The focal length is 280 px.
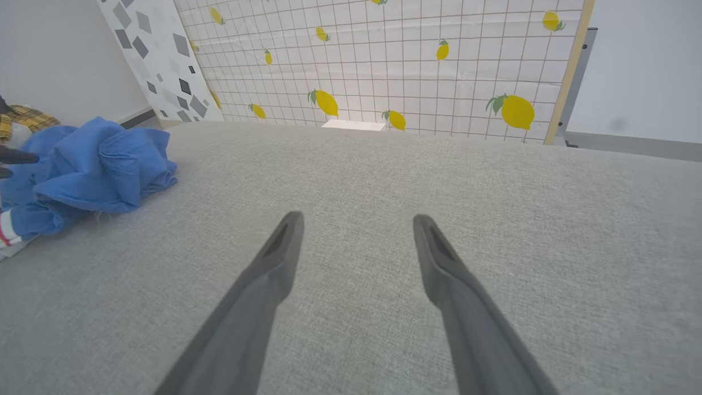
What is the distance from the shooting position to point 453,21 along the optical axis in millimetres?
674

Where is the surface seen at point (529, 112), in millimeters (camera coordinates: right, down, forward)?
(472, -223, 723)

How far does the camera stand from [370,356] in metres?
0.151

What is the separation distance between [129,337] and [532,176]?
13.76 inches

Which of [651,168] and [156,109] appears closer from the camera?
[651,168]

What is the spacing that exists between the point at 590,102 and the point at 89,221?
1158mm

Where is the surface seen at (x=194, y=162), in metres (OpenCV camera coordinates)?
(-0.210, -0.048, 0.369)

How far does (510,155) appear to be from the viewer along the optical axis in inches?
11.75

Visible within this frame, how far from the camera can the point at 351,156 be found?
0.326m

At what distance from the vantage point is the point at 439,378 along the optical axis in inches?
5.47

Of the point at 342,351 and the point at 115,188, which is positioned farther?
the point at 115,188

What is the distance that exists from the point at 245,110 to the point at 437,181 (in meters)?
1.122

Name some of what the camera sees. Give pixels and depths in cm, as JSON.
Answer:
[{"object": "lemon-patterned grid panel", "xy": [382, 61], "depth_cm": 80.8}, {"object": "garment", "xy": [89, 171], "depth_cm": 24.6}]

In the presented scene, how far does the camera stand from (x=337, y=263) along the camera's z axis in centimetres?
20.2

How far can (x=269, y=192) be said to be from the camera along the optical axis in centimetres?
28.4

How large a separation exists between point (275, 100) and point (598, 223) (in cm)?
107.5

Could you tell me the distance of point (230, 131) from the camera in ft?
1.510
